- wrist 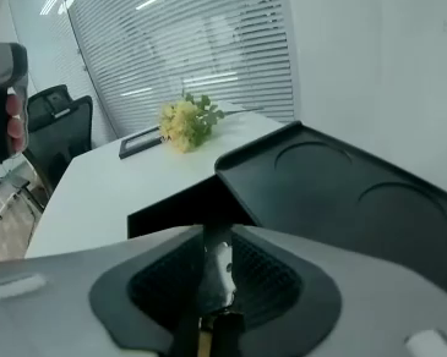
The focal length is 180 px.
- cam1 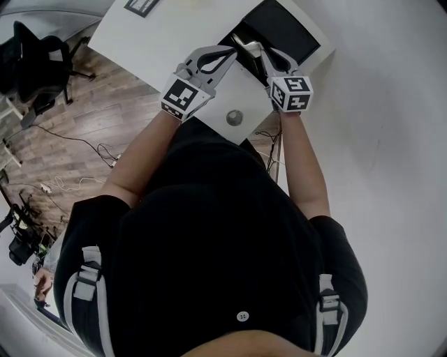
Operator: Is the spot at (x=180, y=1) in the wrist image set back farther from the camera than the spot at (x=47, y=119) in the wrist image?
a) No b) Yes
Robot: a)
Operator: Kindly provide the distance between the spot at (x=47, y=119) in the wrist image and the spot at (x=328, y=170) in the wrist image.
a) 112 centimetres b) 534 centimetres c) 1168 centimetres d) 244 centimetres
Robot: a)
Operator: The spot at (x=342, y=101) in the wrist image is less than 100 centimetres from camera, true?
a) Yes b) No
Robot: a)
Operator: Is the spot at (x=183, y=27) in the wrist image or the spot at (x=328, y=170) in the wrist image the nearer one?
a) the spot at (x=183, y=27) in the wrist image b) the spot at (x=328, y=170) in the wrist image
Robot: b)
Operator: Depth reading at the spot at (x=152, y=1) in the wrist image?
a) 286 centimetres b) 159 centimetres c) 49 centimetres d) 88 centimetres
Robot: c)
